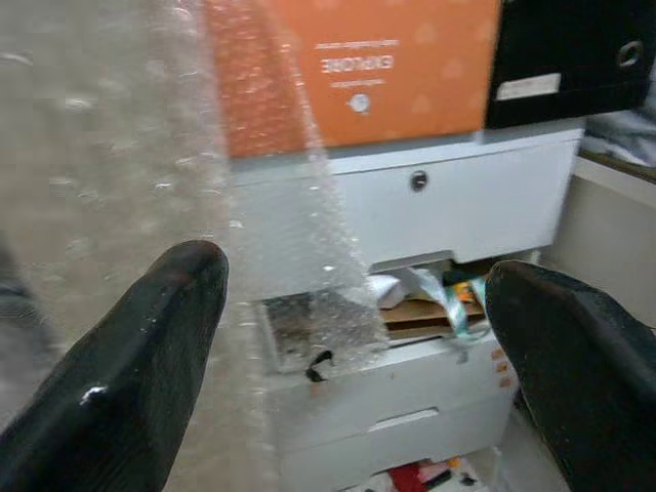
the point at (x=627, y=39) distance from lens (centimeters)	43.0
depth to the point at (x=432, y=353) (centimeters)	58.7
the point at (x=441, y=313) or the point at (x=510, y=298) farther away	point at (x=441, y=313)
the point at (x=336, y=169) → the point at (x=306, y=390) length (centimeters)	30.1
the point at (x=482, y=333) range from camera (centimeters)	58.9
